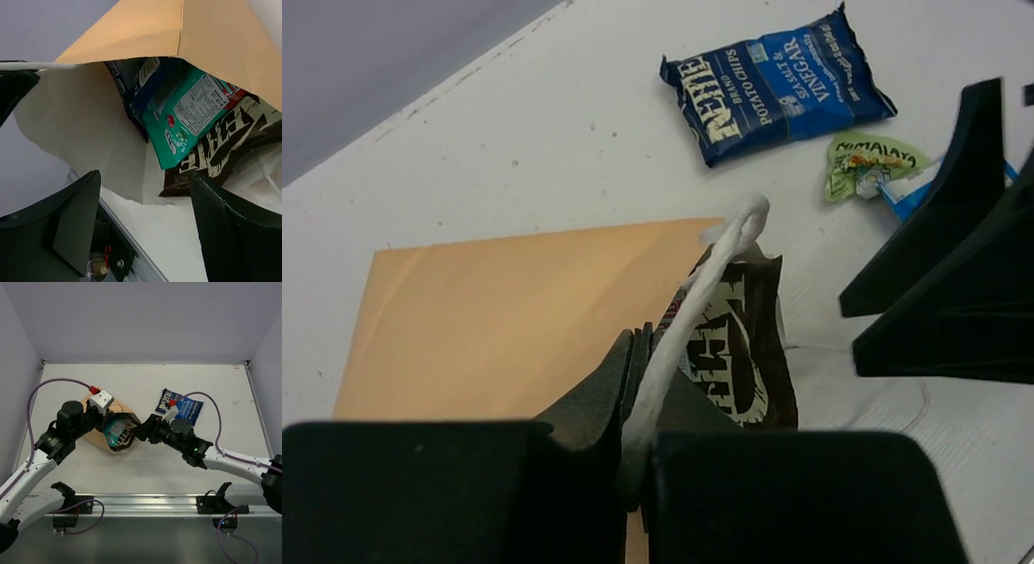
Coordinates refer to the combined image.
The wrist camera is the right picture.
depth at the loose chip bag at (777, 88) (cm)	45.0
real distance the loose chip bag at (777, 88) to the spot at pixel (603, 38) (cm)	22.4
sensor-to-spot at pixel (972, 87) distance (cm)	20.0
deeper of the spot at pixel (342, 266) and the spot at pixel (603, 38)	spot at pixel (603, 38)
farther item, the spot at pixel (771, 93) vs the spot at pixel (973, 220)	spot at pixel (771, 93)
